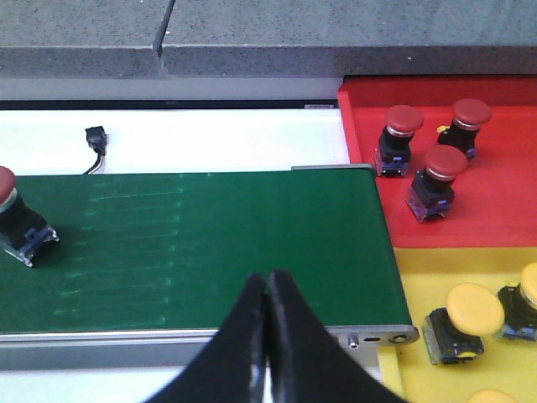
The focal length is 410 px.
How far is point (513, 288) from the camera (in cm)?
33.7
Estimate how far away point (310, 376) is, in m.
0.066
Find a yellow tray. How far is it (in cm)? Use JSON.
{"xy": [506, 368], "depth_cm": 33.1}
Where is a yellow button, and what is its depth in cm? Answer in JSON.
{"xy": [474, 308], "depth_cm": 28.6}
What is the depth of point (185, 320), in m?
0.293
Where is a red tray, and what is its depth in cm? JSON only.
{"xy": [492, 213], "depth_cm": 42.9}
